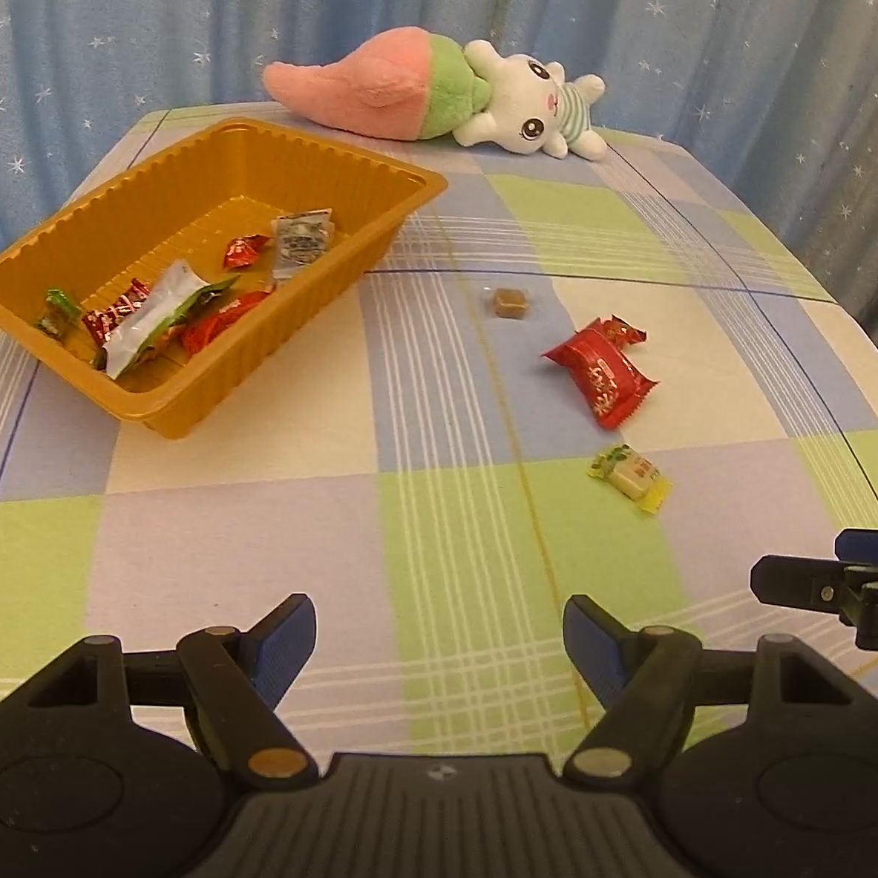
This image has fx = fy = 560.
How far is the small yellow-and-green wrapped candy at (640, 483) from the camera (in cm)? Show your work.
Real span ≈ 4.5 cm
Endpoints: (599, 453), (664, 500)
Span in the image = √((664 − 599)² + (500 − 453)²) = 80 px
Depth = focal length × real span ÷ span in the image = 560 × 4.5 ÷ 80 = 31.5 cm
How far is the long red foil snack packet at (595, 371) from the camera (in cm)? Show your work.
Real span ≈ 5.8 cm
Endpoints: (565, 341), (634, 410)
Span in the image = √((634 − 565)² + (410 − 341)²) = 98 px
Depth = focal length × real span ÷ span in the image = 560 × 5.8 ÷ 98 = 33.1 cm
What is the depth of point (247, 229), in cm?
38.3
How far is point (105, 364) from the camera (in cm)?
27.5
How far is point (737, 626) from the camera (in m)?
0.254
